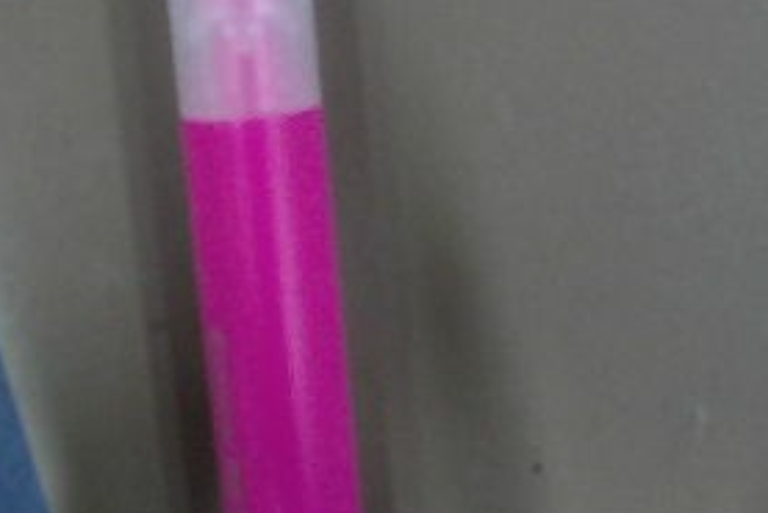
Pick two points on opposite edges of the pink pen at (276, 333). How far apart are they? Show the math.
True size ≈ 1.5 cm
Opposite edges: (206, 340), (341, 328)
Apparent size = √((341 - 206)² + (340 - 328)²) = 136 px
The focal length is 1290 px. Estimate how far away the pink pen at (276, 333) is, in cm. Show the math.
Depth = focal length · true size / apparent size = 1290 · 1.5 / 136 = 14.2 cm
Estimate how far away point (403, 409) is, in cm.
15.5
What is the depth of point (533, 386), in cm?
15.5
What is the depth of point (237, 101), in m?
0.14
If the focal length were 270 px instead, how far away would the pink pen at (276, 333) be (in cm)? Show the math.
Depth = focal length · true size / apparent size = 270 · 1.5 / 136 = 3.0 cm
